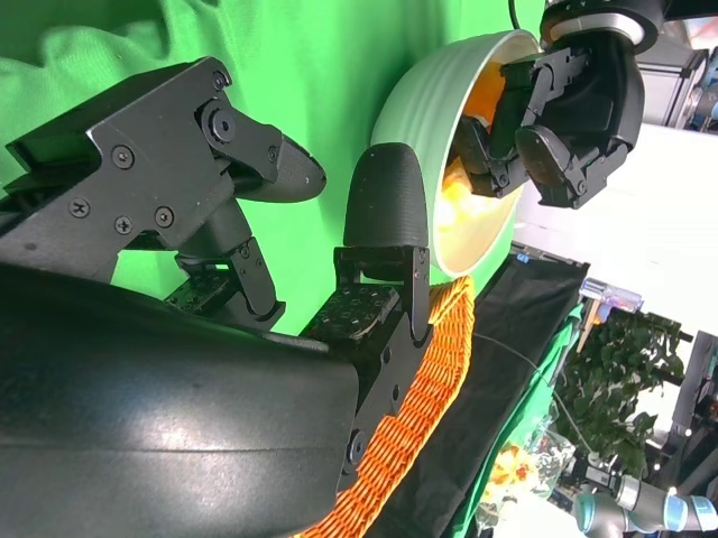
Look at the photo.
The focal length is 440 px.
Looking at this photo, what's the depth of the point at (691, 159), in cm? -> 215.1
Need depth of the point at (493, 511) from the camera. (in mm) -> 974
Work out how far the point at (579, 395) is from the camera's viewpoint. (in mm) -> 4034
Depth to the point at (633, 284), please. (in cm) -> 262.4
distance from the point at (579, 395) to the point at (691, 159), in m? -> 2.583
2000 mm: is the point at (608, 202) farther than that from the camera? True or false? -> True.
